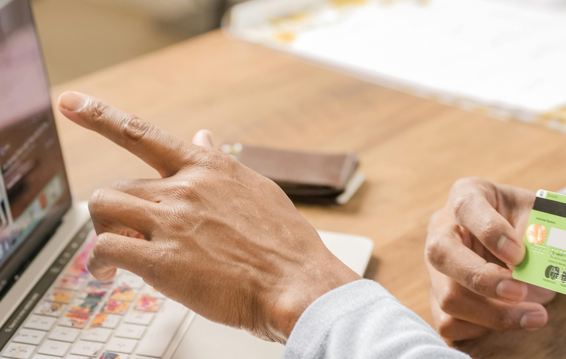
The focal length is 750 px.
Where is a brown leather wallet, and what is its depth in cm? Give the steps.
Pixel: (299, 169)
Endpoints: (222, 149), (349, 178)
Span in the image = √((349 − 222)² + (178 − 149)²) = 130 px
Real span ≈ 8.8 cm
Distance = focal length × real span / span in the image = 750 × 8.8 / 130 = 50.8 cm
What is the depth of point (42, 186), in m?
0.442
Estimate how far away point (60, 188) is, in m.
0.460
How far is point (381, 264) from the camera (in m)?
0.448
